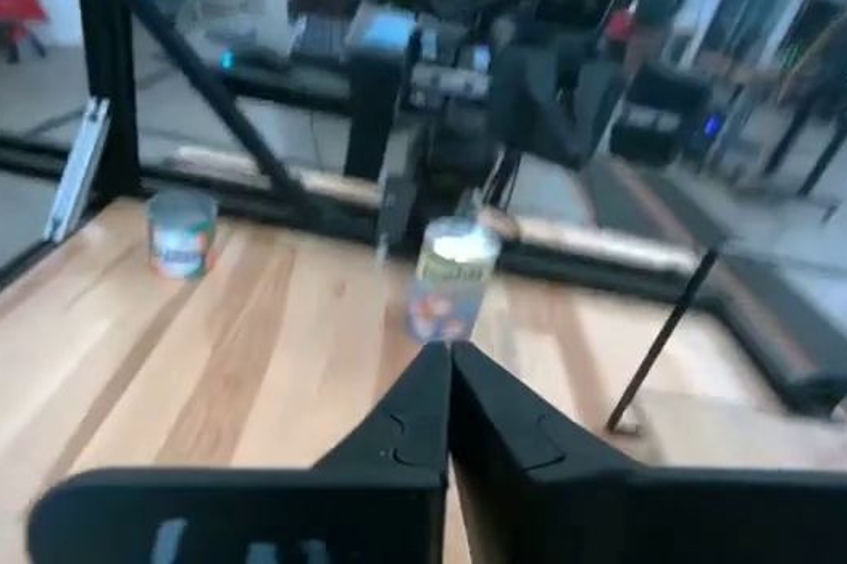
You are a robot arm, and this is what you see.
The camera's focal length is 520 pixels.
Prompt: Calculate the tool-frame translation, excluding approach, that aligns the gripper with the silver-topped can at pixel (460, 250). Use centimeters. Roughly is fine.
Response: 4 to the right; 8 down

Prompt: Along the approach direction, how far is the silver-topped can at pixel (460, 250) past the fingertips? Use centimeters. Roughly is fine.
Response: 32

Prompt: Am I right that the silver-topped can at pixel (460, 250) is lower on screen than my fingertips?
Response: no

